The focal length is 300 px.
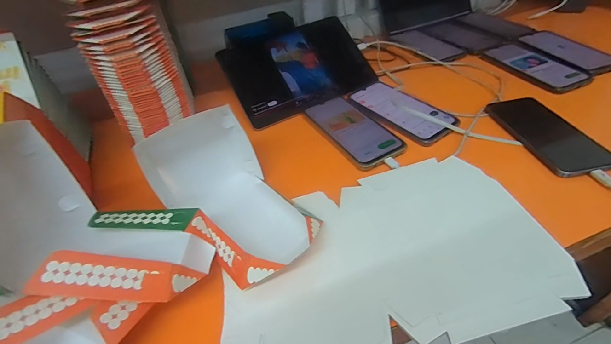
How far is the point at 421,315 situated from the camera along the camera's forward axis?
263mm

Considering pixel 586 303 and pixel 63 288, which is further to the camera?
pixel 586 303

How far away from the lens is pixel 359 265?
301 millimetres

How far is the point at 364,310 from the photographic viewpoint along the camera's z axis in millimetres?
271

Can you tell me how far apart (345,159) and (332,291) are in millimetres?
182

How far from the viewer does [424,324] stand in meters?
0.26

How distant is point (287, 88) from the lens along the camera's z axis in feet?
1.70

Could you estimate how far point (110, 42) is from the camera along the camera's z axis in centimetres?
38.6

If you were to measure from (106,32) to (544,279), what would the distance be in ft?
1.79

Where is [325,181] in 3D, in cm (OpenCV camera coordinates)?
(2.5, 1.2, 39.1)

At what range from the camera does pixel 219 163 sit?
0.38 meters

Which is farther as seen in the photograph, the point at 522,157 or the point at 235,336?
the point at 522,157

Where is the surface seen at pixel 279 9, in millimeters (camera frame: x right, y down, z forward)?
(-59, -366, 686)

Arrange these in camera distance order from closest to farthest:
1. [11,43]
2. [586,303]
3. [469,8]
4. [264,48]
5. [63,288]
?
[63,288]
[11,43]
[264,48]
[469,8]
[586,303]

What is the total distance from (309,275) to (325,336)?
57 mm

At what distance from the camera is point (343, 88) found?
0.53m

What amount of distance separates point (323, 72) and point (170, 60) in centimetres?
24.9

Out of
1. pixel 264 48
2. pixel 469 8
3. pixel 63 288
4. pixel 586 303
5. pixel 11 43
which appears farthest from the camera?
pixel 586 303

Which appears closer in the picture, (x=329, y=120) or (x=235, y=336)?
(x=235, y=336)

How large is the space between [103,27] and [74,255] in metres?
0.28

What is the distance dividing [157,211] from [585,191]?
486 millimetres

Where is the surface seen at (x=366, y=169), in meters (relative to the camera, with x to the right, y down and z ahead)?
(0.080, -0.003, 0.397)

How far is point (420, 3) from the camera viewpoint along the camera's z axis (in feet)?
2.38
